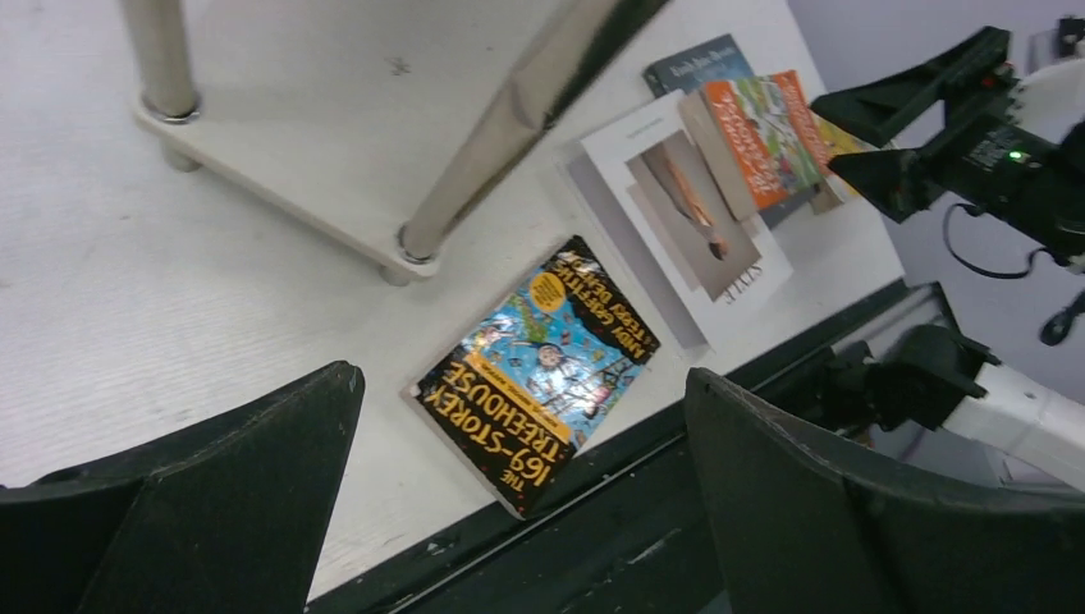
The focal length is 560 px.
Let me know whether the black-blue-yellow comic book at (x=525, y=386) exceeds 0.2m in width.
no

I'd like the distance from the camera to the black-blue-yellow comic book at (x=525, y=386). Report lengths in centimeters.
42.6cm

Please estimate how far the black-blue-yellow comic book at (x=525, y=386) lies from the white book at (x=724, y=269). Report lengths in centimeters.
23.1cm

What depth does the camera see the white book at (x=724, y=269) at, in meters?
0.522m

